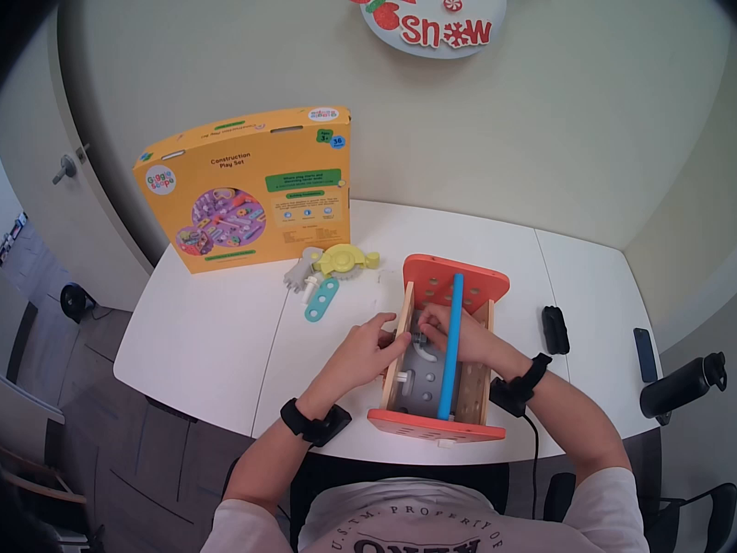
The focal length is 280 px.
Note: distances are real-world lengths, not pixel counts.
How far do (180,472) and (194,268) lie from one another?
101.5 cm

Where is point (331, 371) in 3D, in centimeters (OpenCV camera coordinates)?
(-4.8, 12.2, 34.9)

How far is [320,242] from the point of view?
0.59m

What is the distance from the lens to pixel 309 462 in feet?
1.60

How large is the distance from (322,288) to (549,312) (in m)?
0.50

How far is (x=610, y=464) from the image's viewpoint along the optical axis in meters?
0.19

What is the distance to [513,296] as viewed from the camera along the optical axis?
58.2cm

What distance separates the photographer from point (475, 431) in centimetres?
27.4

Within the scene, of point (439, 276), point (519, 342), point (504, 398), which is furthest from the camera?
point (519, 342)

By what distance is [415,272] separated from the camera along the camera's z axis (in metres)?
0.45

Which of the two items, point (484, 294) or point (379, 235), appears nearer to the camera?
point (484, 294)

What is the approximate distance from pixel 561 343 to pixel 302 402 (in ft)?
1.70

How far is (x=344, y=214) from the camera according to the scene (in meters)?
0.55

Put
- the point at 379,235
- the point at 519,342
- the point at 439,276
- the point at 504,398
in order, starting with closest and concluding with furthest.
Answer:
the point at 504,398
the point at 439,276
the point at 519,342
the point at 379,235

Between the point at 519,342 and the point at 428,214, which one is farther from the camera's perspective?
the point at 428,214

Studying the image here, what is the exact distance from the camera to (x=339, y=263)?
574 mm

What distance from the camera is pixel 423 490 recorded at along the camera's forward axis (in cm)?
39.1

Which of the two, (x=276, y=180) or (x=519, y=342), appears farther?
(x=519, y=342)

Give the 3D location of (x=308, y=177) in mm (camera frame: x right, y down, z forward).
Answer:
(-105, -170, 460)

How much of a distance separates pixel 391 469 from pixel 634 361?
69.4 centimetres

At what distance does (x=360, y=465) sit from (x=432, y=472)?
0.14 metres

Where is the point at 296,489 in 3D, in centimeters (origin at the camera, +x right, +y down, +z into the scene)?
(-17.0, 46.8, 48.5)

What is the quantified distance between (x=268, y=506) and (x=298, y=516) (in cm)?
27.0
